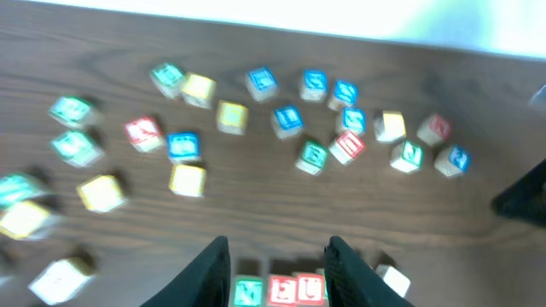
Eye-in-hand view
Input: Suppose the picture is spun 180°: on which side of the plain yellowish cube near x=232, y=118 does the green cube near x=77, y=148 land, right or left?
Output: right
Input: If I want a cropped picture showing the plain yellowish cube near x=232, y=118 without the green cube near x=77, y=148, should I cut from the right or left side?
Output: left
